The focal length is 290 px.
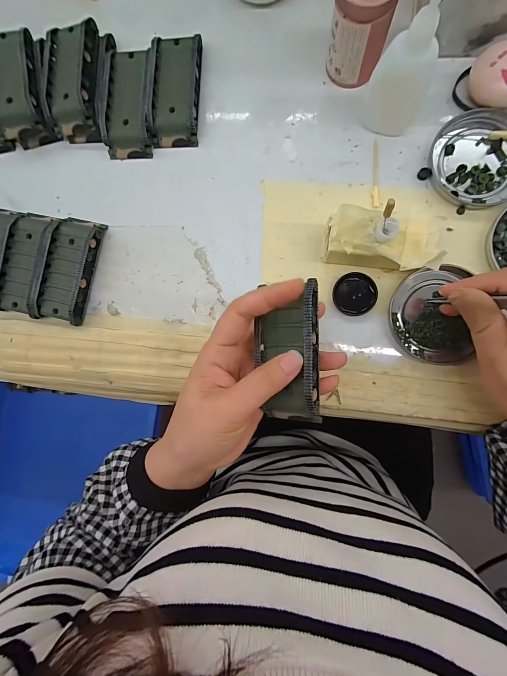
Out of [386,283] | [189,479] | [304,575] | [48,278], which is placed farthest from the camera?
[48,278]

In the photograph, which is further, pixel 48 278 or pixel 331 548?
pixel 48 278

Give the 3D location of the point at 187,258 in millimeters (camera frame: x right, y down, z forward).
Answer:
(-61, -74, 273)

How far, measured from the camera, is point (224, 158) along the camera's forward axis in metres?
0.273

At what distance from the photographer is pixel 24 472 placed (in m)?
0.665

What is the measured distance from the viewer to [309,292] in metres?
0.194

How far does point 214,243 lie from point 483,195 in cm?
23.1

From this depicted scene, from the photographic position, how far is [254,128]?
273mm

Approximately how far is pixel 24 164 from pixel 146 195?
0.136 metres

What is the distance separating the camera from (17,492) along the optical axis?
2.148 ft

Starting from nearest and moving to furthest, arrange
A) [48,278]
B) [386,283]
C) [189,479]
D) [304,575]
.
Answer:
[304,575] → [189,479] → [386,283] → [48,278]

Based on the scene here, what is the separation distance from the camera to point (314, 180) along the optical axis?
0.264 metres

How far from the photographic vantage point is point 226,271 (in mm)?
269

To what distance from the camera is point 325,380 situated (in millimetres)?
205

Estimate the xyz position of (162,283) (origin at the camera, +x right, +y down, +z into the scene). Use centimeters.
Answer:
(-8.5, -5.1, 27.5)

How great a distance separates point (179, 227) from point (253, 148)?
100mm

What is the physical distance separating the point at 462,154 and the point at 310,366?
229mm

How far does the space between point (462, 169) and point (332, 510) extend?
28.9cm

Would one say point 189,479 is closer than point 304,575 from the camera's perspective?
No

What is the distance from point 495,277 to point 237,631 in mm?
243

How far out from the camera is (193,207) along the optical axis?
0.274 meters

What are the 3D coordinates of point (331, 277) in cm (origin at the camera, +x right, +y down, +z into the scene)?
(6.8, -5.3, 25.7)
